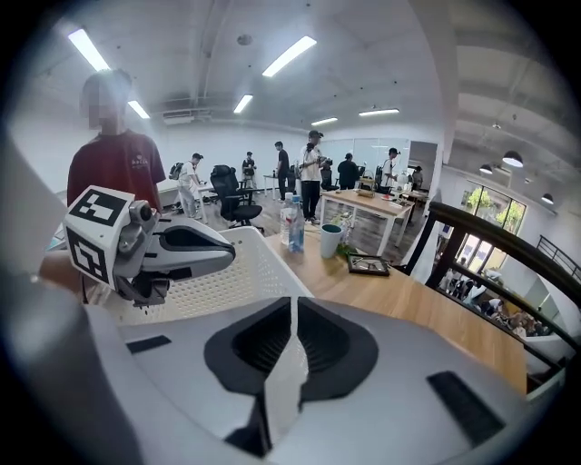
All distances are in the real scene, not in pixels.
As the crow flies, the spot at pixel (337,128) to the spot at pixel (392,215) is 5.34m.
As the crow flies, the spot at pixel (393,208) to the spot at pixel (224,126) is 5.23m.
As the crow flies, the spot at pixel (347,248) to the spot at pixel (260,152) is 5.07m.
